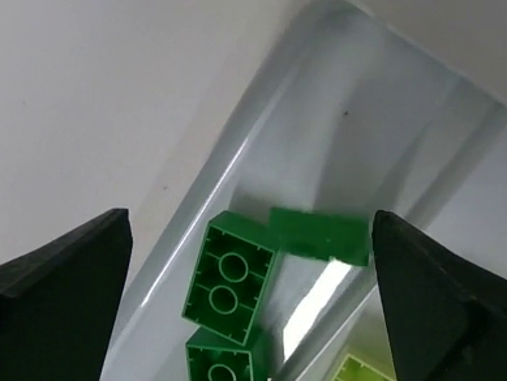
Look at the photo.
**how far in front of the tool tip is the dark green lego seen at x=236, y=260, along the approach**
2.7 cm

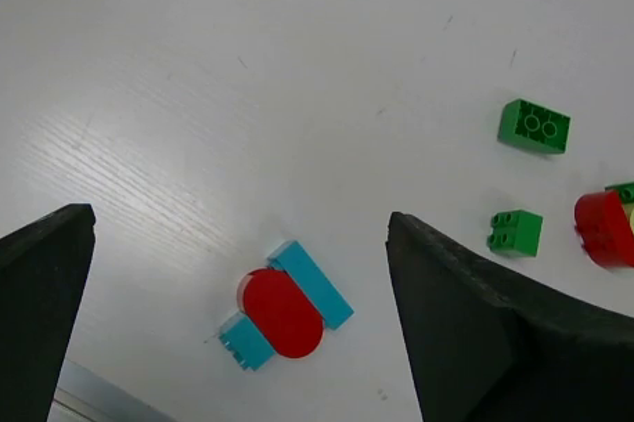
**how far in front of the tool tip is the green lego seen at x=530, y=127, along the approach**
21.7 cm

